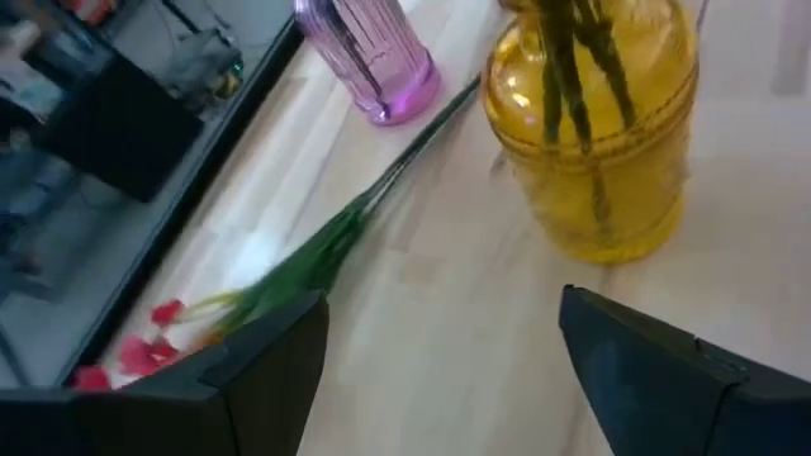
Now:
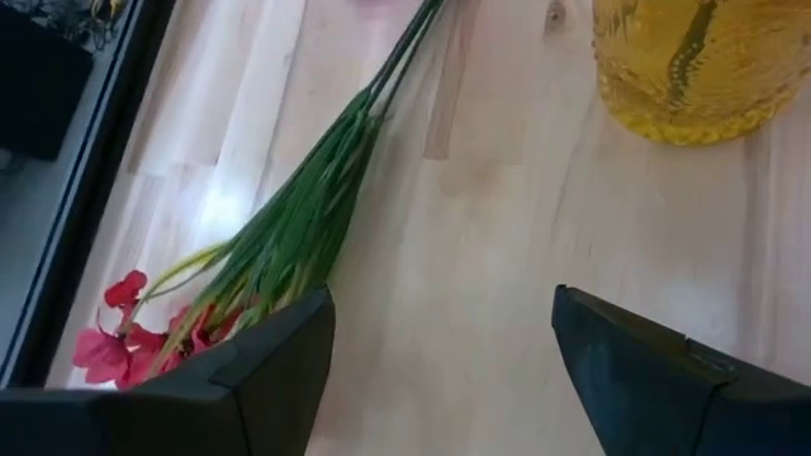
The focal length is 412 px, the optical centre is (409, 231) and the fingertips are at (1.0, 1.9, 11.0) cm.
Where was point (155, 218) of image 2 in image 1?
[202, 263]
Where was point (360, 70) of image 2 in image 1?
[365, 178]
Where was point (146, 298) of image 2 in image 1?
[179, 321]
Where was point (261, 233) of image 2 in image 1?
[264, 288]
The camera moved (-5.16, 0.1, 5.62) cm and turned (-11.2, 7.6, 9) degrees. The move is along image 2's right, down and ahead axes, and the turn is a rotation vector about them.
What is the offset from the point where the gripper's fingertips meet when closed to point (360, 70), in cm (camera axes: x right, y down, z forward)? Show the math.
Same point in image 1: (365, 178)
Lens distortion: small
Without the rotation = (365, 178) rotated by (11.2, -7.6, -9) degrees = (290, 103)
Parallax in x = 290 - 360 = -70 px
Pixels from centre = 290 - 409 = -119 px
Depth = (focal length * move right - pixels from centre * move ahead) / parallax = (412 * (-5.16) - (-119) * 5.62) / (-70) = (-2125.92 - (-668.78)) / (-70) = -1457.14 / (-70) = 20.8 cm
Right of the camera = (x - centre x) * depth / focal length = (360 - 409) * 20.8 / 412 = -2.5 cm
Down from the camera = (y - centre y) * depth / focal length = (70 - 231) * 20.8 / 412 = -8.1 cm
From the fingertips = (right, down, depth) - fingertips = (-2.5, -8.1, 20.8) - (1.0, 1.9, 11.0) = (-3.5, -10.0, 9.8) cm
Between the fingers? no
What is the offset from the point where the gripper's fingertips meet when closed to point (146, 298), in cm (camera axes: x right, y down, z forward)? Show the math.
Same point in image 1: (179, 321)
Lens distortion: small
Without the rotation = (179, 321) rotated by (11.2, -7.6, -9) degrees = (123, 284)
Parallax in x = 123 - 146 = -23 px
Pixels from centre = 123 - 409 = -286 px
Depth = (focal length * move right - pixels from centre * move ahead) / parallax = (412 * (-5.16) - (-286) * 5.62) / (-23) = (-2125.92 - (-1607.32)) / (-23) = -518.6 / (-23) = 22.5 cm
Right of the camera: about -14.5 cm
Down from the camera: about 3.7 cm
From the fingertips = (right, down, depth) - fingertips = (-14.5, 3.7, 22.5) - (1.0, 1.9, 11.0) = (-15.5, 1.8, 11.5) cm
Between the fingers? no
